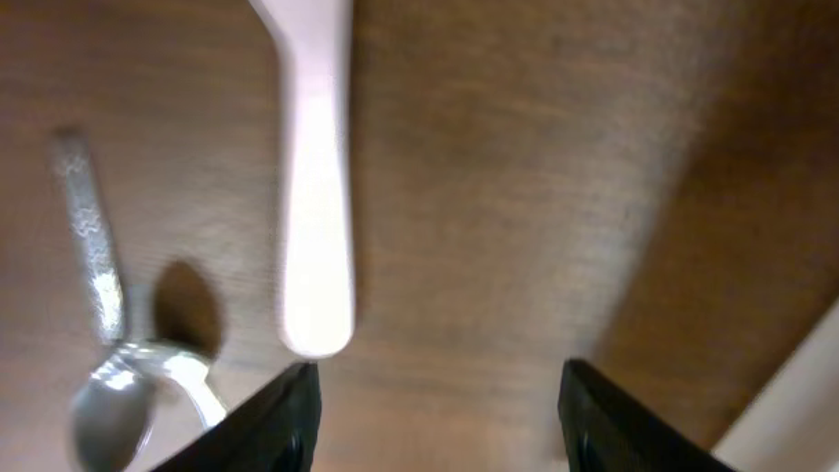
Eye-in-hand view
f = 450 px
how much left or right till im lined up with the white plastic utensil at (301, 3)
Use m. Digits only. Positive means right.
-0.030
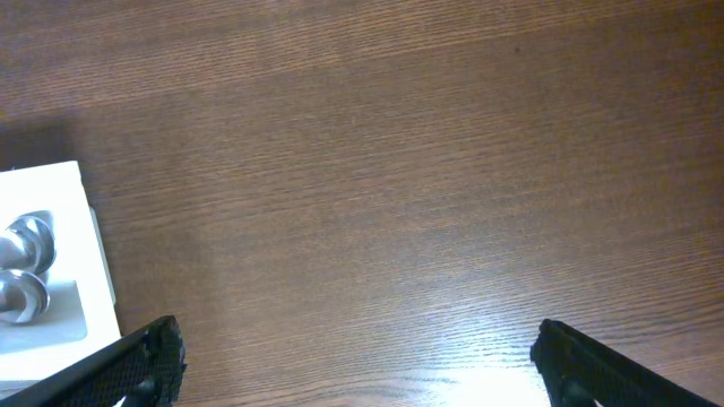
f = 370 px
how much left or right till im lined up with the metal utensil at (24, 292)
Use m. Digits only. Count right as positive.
-0.229
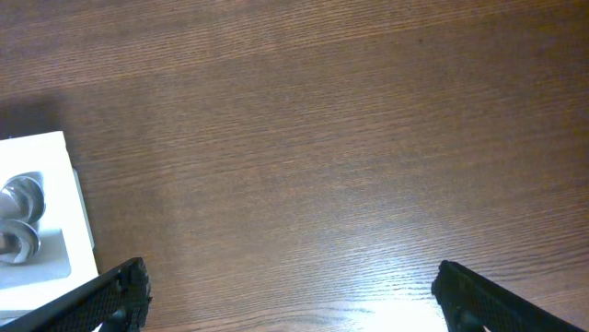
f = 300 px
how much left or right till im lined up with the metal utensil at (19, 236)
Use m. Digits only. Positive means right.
-0.229
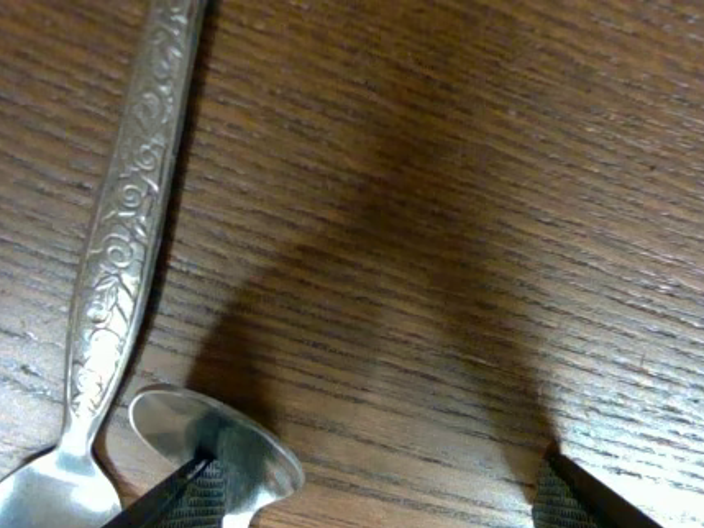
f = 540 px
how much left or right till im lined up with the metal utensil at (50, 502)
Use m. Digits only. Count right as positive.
-0.058
